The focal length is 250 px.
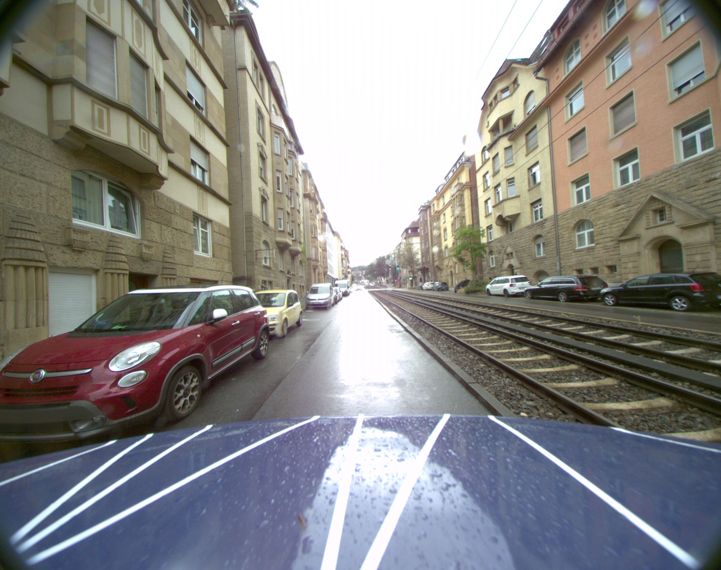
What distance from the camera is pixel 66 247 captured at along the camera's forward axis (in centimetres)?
583

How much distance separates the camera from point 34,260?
5.21 metres

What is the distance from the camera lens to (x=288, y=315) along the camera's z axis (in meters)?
8.54

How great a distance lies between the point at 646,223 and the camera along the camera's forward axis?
555 inches

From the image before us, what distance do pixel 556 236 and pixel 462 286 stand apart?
12.1m

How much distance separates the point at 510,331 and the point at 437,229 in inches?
1778

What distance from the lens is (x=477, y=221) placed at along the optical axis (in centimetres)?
3675

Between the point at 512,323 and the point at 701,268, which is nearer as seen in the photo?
the point at 512,323

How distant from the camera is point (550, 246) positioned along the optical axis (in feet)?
70.2

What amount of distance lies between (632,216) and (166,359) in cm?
2234

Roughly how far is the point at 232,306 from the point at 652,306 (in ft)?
49.7

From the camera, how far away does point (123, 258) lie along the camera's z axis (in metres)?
7.34

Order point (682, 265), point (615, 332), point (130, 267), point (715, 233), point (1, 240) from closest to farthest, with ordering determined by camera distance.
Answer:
point (1, 240) < point (615, 332) < point (130, 267) < point (715, 233) < point (682, 265)

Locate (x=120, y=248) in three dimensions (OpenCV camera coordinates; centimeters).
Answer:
(-690, -113, 722)

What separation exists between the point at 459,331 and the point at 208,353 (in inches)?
302

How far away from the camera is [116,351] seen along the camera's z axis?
2.77m

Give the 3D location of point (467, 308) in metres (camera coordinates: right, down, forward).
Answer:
(6.44, 1.25, 15.41)

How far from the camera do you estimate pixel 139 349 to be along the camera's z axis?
2887mm

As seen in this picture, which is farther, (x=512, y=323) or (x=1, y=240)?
(x=512, y=323)

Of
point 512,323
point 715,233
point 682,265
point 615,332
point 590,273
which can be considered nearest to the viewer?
point 615,332

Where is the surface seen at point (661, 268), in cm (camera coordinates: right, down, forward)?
(1670, -107, 1411)

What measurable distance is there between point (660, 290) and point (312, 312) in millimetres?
16109

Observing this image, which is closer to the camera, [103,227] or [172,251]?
[103,227]
